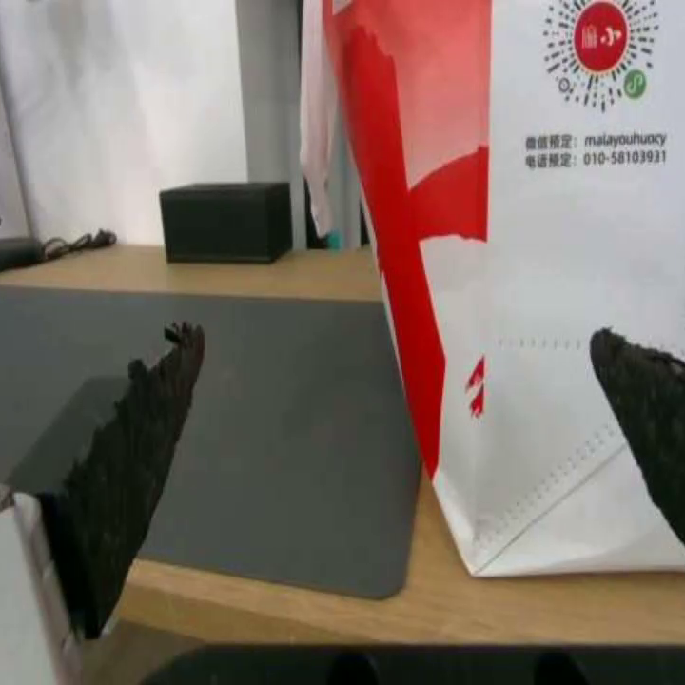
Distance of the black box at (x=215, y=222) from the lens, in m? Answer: 0.795
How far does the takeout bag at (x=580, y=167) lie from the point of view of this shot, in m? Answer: 0.213
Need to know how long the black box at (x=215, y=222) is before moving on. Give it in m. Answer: 0.223
